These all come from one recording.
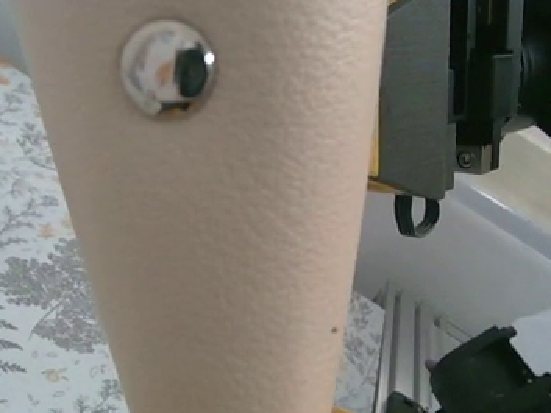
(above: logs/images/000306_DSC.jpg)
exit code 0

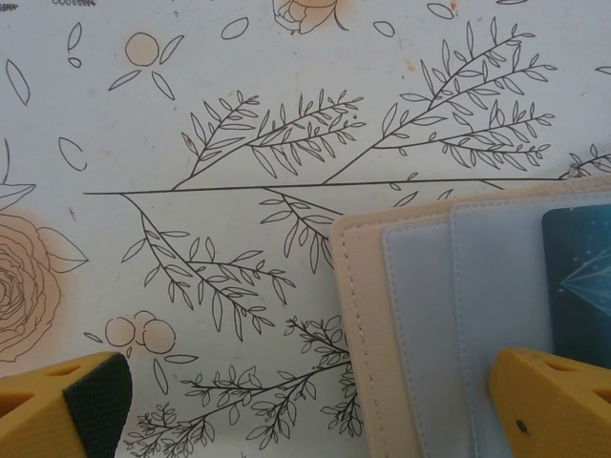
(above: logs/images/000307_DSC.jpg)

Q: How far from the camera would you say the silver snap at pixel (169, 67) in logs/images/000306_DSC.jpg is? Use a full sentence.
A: The distance from the camera to the silver snap at pixel (169, 67) in logs/images/000306_DSC.jpg is 4.0 cm.
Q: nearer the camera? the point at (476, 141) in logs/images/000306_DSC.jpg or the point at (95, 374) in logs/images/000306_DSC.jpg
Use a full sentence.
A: Looking at the point at (476, 141) in logs/images/000306_DSC.jpg and the point at (95, 374) in logs/images/000306_DSC.jpg, the camera sits closer to the point at (476, 141) in logs/images/000306_DSC.jpg.
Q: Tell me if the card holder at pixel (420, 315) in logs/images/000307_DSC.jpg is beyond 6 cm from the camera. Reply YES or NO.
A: YES.
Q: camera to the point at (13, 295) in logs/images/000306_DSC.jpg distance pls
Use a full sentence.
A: Relative to the camera, the point at (13, 295) in logs/images/000306_DSC.jpg sits at a depth of 44.9 cm.
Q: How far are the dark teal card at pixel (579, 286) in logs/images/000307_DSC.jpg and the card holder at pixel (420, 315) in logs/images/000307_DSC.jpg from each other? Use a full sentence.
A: The Euclidean distance from the dark teal card at pixel (579, 286) in logs/images/000307_DSC.jpg to the card holder at pixel (420, 315) in logs/images/000307_DSC.jpg measures 4.0 cm.
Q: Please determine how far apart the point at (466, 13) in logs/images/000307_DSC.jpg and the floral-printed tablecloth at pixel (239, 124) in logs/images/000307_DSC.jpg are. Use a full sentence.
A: The vector from the point at (466, 13) in logs/images/000307_DSC.jpg to the floral-printed tablecloth at pixel (239, 124) in logs/images/000307_DSC.jpg has a length of 6.8 cm.
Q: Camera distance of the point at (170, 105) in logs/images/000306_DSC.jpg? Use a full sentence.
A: The image puts the point at (170, 105) in logs/images/000306_DSC.jpg at a depth of 4.1 cm.
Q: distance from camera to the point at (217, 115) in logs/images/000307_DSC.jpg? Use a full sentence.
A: Looking through the camera, the point at (217, 115) in logs/images/000307_DSC.jpg is about 10.1 cm away.
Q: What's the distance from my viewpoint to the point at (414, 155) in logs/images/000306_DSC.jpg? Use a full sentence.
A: From where the picture was taken, the point at (414, 155) in logs/images/000306_DSC.jpg is about 16.1 cm away.
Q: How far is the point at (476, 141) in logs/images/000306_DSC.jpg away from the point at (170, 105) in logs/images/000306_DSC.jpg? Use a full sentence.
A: Measured in 3D, the distance from the point at (476, 141) in logs/images/000306_DSC.jpg to the point at (170, 105) in logs/images/000306_DSC.jpg is 17.0 cm.
